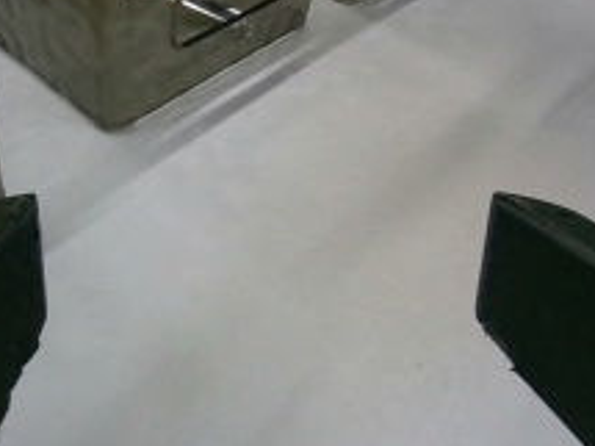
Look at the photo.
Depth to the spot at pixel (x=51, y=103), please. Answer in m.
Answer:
0.263 metres
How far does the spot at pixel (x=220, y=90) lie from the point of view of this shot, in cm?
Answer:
29.3 centimetres
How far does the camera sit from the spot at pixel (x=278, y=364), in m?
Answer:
0.209 metres
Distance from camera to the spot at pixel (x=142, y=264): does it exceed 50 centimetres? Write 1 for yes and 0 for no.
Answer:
0
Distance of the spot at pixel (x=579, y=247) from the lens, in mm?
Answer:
84 millimetres
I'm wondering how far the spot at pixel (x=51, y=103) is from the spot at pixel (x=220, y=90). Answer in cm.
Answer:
8.2 centimetres
